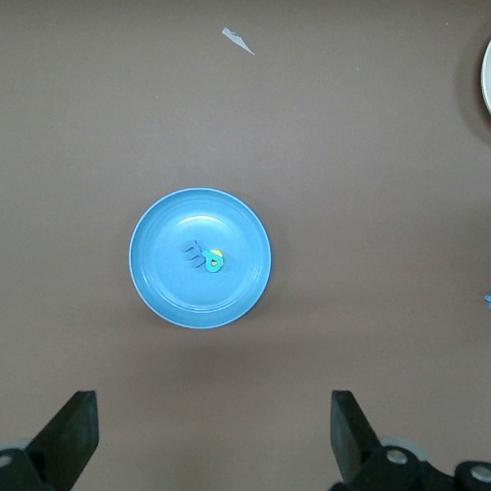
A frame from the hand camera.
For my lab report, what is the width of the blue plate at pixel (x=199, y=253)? Around 19.6 centimetres.
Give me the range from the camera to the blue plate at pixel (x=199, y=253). Around 56.6 centimetres.
